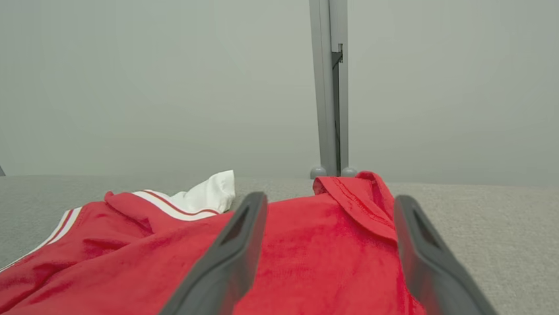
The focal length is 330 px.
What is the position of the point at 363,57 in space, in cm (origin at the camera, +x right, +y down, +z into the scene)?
(15.6, -18.6, 59.4)

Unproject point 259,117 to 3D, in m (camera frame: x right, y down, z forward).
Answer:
(-0.040, -0.084, 0.711)

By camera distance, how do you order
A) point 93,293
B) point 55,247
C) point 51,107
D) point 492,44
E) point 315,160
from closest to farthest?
point 93,293 < point 55,247 < point 492,44 < point 315,160 < point 51,107

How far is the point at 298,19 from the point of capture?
60.8 centimetres

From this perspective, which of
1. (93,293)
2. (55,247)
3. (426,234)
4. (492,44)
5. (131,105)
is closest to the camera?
(426,234)

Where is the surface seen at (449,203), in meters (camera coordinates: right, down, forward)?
(0.190, 0.051, 0.333)

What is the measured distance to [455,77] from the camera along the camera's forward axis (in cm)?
55.3

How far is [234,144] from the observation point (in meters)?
0.756

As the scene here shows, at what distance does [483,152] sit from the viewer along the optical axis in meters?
0.587

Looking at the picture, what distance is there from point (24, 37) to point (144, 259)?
78.9 cm

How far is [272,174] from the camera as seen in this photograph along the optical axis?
0.758 m

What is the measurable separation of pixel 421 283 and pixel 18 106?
1.080 m

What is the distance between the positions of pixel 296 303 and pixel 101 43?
0.734 metres

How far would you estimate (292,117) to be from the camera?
0.688 meters

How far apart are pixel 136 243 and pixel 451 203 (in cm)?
31.2

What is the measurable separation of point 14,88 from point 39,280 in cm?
80.7

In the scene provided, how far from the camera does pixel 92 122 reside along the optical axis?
0.851 meters

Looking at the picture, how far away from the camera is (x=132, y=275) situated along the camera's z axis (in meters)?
0.247

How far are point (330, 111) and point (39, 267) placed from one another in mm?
521

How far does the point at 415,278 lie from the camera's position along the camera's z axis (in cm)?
7.7

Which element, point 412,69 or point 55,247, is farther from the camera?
point 412,69

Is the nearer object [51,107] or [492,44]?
[492,44]

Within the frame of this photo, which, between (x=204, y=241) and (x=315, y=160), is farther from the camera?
(x=315, y=160)
